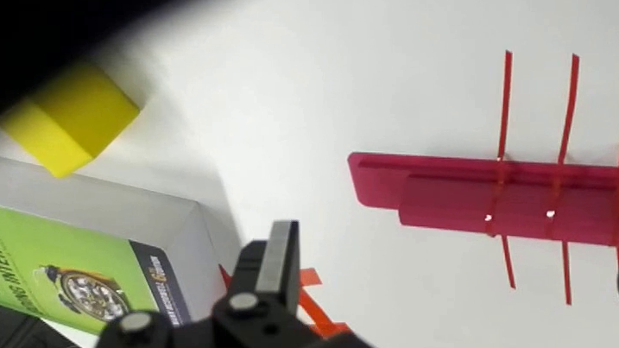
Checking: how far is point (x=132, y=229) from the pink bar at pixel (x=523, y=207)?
26.6 centimetres
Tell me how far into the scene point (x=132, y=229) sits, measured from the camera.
42.2 centimetres
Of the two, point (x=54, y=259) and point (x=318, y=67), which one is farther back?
point (x=54, y=259)
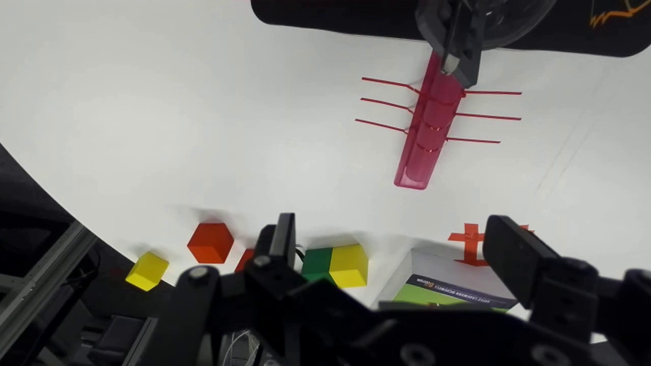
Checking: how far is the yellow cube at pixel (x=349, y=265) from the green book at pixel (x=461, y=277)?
17.4 centimetres
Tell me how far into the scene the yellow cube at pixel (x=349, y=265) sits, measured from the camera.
54.7 centimetres
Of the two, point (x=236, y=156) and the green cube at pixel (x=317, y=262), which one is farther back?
the green cube at pixel (x=317, y=262)
